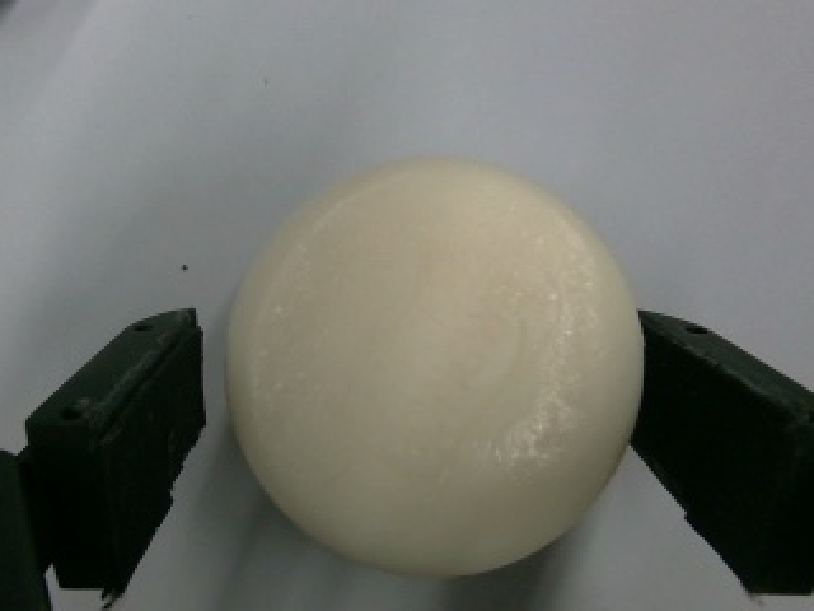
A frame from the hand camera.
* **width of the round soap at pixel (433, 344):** 5.9 cm
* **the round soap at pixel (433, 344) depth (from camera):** 8.0 cm
